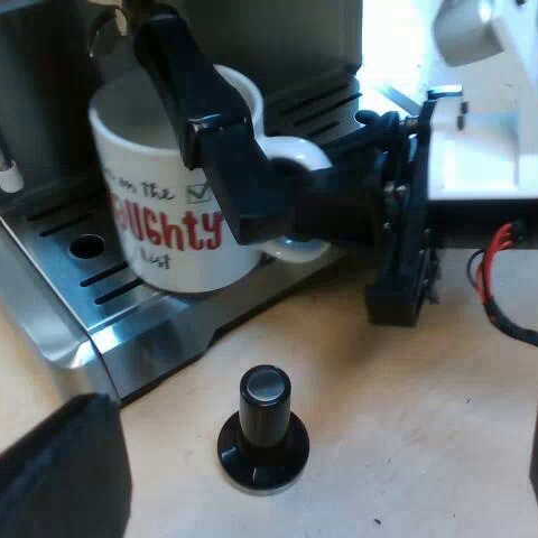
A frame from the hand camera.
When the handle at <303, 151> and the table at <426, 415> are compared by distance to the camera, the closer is the handle.
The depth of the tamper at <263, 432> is 34 cm.
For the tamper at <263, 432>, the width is 5 cm.
